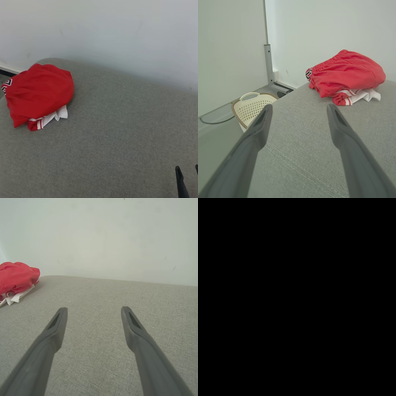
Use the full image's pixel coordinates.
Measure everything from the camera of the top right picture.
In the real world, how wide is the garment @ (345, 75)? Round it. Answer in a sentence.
The garment @ (345, 75) is approximately 21 centimeters in width.
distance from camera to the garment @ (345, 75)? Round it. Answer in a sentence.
The garment @ (345, 75) is at a depth of 33 centimeters.
